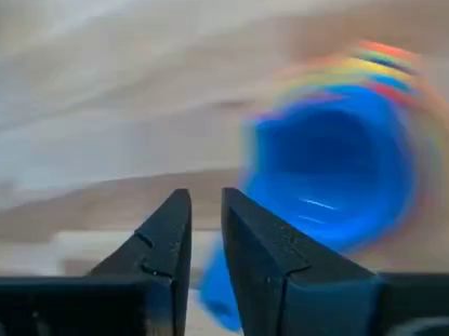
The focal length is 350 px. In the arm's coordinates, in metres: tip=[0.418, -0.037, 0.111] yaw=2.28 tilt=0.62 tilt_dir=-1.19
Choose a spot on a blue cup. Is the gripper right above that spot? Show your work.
Blue cup: at (331, 168)
Where the gripper would land: (266, 169)
Error right in the image ≈ 0.025 m
Error up in the image ≈ 0.003 m
Image right, in the arm's axes = (cos(yaw), sin(yaw)) = (cos(2.28), sin(2.28)) = (-0.651, 0.759)
Image up, in the arm's axes = (-sin(yaw), cos(yaw)) = (-0.759, -0.651)
Move = error right · image right + error up · image up = 0.025 · (-0.651, 0.759) + 0.003 · (-0.759, -0.651) = (-0.019, 0.017) m
Goal = tip + move = (0.418, -0.037) + (-0.019, 0.017) = (0.399, -0.020) m
Distance to move = √((-0.019)² + 0.017²) = 0.025 m
Lined up (within 0.02 m)? 0.025 ≥ 0.02, so no
